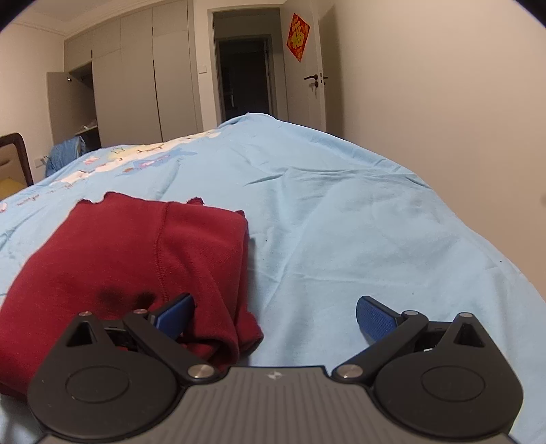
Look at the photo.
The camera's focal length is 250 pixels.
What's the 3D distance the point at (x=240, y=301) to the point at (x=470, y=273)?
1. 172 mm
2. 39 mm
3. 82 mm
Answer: 1. 172 mm
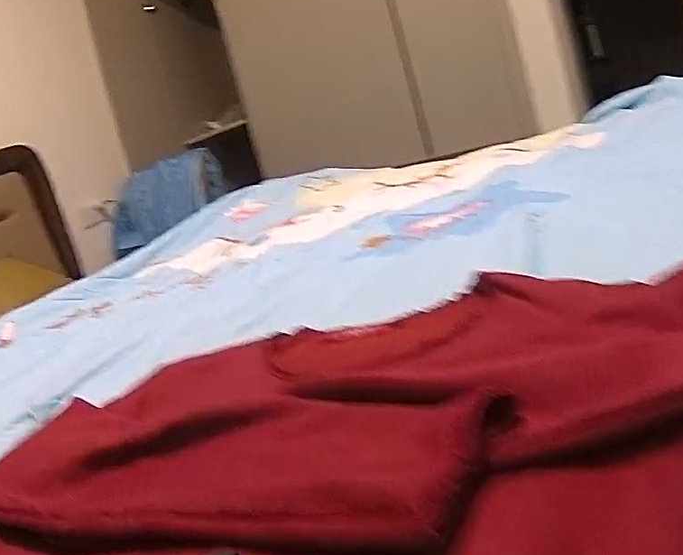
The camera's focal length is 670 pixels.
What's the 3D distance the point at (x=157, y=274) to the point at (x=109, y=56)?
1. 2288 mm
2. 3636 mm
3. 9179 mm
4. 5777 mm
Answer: 1. 2288 mm
